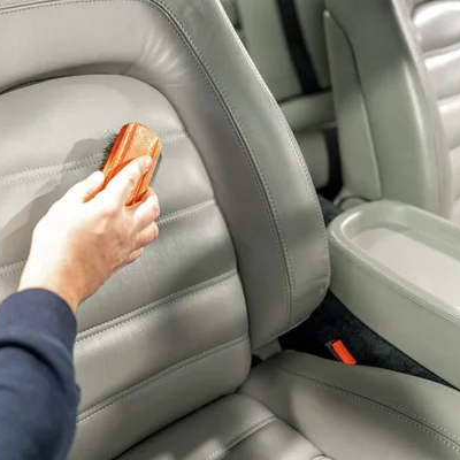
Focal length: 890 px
<question>If I'm looking through this camera, how far away is the cleaning brush located at x=129, y=152? Tell me briefly.</question>
<answer>Around 42.8 inches.</answer>
